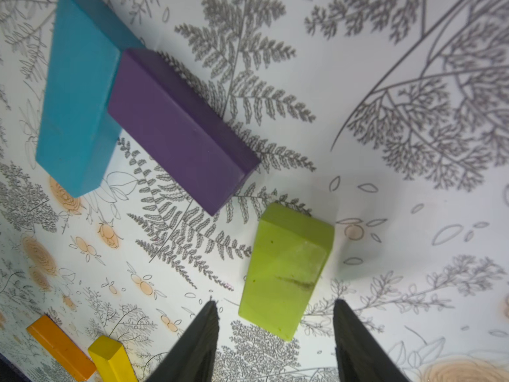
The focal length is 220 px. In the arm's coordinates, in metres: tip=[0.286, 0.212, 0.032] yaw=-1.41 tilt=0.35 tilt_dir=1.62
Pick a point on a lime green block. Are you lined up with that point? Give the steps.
Lime green block: at (286, 271)
Where the gripper would land: (278, 300)
Gap right in the image ~ 0.003 m
Gap up in the image ~ 0.017 m
Image right, in the arm's axes = (cos(yaw), sin(yaw)) = (cos(-1.41), sin(-1.41)) = (0.160, -0.987)
Image up, in the arm's axes = (-sin(yaw), cos(yaw)) = (0.987, 0.160)
Move = gap right * image right + gap up * image up = 0.003 * (0.160, -0.987) + 0.017 * (0.987, 0.160) = (0.017, 0.000) m
Target = tip + move = (0.286, 0.212) + (0.017, 0.000) = (0.303, 0.212) m
Length of the move = sqrt(0.017**2 + 0.000**2) = 0.017 m
Lined up (within 0.02 m)? 0.017 < 0.02, so yes
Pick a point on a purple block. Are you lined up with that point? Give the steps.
Purple block: at (179, 131)
Where the gripper would land: (278, 300)
Gap right in the image ~ -0.039 m
Gap up in the image ~ 0.069 m
Image right, in the arm's axes = (cos(yaw), sin(yaw)) = (cos(-1.41), sin(-1.41)) = (0.160, -0.987)
Image up, in the arm's axes = (-sin(yaw), cos(yaw)) = (0.987, 0.160)
Move = gap right * image right + gap up * image up = -0.039 * (0.160, -0.987) + 0.069 * (0.987, 0.160) = (0.062, 0.050) m
Target = tip + move = (0.286, 0.212) + (0.062, 0.050) = (0.348, 0.262) m
Length of the move = sqrt(0.062**2 + 0.050**2) = 0.080 m
Lined up (within 0.02 m)? 0.080 >= 0.02, so no
